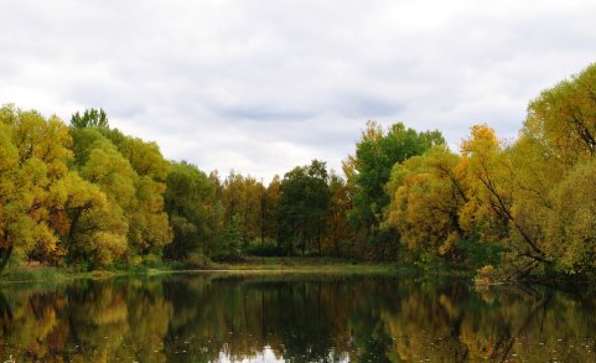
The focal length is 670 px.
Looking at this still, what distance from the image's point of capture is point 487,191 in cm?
4607

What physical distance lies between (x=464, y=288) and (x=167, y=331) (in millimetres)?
24933

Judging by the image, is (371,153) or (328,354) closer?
(328,354)

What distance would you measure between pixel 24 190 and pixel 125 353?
91.9ft

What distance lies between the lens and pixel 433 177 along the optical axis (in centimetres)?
5353

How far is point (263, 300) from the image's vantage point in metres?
32.0

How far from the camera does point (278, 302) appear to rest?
30.8 m

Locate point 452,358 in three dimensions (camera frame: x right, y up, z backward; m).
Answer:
(3.35, -3.84, -14.42)

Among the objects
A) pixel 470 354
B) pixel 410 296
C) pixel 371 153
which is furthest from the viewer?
pixel 371 153

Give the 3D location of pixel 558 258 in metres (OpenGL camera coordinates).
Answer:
(14.62, -4.36, -38.03)

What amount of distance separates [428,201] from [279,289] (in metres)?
17.8

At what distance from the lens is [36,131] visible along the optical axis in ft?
146

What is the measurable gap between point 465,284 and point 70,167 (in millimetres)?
34085

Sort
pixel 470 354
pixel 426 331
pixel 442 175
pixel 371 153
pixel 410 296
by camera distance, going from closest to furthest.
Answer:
pixel 470 354
pixel 426 331
pixel 410 296
pixel 442 175
pixel 371 153

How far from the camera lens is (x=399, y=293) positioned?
3719 cm

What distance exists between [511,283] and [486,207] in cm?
584

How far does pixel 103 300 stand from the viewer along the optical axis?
31423 mm

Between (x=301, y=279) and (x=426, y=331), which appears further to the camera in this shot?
(x=301, y=279)

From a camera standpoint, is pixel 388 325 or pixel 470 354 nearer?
pixel 470 354

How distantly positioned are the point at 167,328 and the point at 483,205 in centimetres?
3082

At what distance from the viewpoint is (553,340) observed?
16.7 meters

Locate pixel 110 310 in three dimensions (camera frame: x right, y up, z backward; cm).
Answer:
(-741, -511, -2618)

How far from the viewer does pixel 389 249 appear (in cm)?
7532
